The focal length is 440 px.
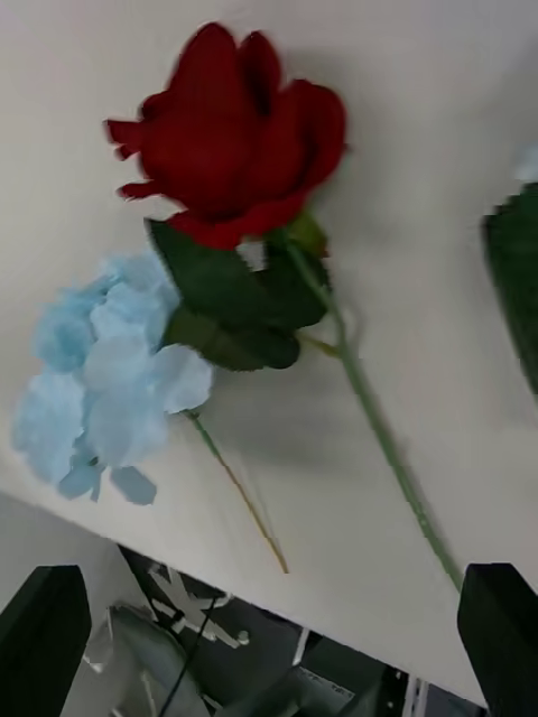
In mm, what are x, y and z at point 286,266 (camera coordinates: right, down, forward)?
(11, -45, 210)

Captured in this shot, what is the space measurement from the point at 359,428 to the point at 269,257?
0.111 meters

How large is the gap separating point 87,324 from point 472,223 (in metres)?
0.200

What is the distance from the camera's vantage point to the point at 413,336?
0.207 metres

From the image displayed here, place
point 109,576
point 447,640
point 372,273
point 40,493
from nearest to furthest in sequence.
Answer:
point 372,273, point 447,640, point 40,493, point 109,576

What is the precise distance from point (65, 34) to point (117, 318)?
167mm

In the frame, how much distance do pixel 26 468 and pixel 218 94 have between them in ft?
2.351

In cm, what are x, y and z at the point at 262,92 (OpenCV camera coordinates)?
(0.0, -9.6, 15.7)

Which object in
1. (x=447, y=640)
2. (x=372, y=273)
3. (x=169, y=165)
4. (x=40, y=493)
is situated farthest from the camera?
(x=40, y=493)

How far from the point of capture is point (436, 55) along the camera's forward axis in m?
0.152

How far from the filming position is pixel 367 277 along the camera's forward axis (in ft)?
0.678

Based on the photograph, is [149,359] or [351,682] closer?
[149,359]

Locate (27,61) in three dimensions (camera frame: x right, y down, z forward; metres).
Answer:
(-0.147, -0.186, 0.271)

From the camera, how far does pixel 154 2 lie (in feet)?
0.669

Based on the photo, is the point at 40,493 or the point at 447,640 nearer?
the point at 447,640

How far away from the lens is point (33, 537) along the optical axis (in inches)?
98.44

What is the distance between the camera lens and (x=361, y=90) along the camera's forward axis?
0.171 m

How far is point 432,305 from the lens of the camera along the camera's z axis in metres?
0.195

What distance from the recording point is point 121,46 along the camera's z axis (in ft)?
0.741

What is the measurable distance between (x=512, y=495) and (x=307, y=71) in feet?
0.709

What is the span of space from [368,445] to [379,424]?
0.070ft

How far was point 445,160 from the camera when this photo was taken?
165 millimetres
